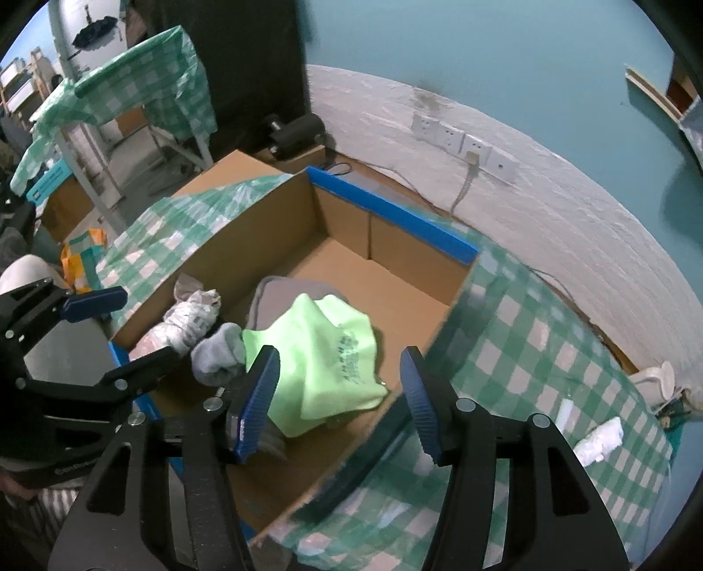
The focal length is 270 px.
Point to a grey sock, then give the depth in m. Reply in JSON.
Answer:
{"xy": [218, 356], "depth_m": 0.219}

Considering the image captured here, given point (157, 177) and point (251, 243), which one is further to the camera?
point (157, 177)

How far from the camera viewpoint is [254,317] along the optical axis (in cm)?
29.2

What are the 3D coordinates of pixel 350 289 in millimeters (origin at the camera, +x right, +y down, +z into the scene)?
(13, 6, 340)

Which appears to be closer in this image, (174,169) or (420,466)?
(420,466)

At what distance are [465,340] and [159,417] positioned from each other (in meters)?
0.318

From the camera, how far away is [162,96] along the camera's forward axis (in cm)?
44.7

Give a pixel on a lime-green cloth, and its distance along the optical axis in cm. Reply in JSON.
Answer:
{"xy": [325, 356], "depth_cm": 23.5}

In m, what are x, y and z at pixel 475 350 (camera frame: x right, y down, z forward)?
(0.151, 0.074, 0.269)

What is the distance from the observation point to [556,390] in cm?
24.5

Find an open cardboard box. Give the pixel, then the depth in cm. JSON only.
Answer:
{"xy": [347, 220], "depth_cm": 32.9}

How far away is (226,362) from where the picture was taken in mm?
222

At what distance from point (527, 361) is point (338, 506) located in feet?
0.883

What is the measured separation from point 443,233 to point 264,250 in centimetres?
21.0

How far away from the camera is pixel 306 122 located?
887 millimetres

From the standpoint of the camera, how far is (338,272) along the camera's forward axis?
353 mm

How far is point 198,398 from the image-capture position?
266 millimetres

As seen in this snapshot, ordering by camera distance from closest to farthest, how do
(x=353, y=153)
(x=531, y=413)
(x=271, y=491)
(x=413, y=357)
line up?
(x=413, y=357)
(x=271, y=491)
(x=531, y=413)
(x=353, y=153)

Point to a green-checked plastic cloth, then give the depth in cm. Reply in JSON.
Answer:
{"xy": [536, 378], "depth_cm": 25.6}

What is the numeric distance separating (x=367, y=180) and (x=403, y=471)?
97.8 centimetres

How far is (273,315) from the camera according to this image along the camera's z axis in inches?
11.69
